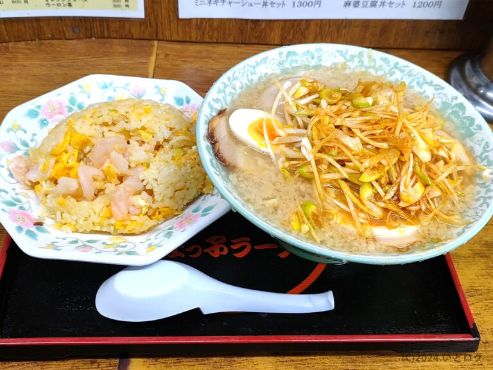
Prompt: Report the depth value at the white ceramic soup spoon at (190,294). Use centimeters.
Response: 42.0 cm

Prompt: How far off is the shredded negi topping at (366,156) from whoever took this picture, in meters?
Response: 0.416 m

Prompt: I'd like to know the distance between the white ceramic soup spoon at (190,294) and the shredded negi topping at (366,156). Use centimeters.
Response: 15.5 cm

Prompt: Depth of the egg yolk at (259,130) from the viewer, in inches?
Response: 17.7 in

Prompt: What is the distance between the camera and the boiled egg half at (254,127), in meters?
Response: 0.450 m

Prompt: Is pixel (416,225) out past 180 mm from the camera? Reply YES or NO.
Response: YES

